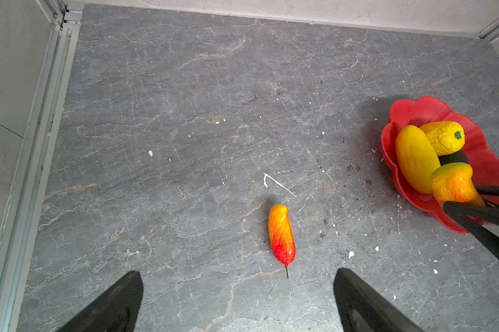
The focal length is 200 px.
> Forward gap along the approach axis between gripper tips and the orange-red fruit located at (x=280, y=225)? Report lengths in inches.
In the pointing direction, the distance still to close between the jaws and the orange-red fruit located at (x=280, y=225) is 6.9 in.
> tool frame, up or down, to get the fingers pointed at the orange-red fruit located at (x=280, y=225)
In the end effector's frame, the vertical direction toward the orange-red fruit located at (x=280, y=225) is down.
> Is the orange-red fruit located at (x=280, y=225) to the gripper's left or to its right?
Aligning the TCP with the orange-red fruit located at (x=280, y=225) requires a shift to the right.
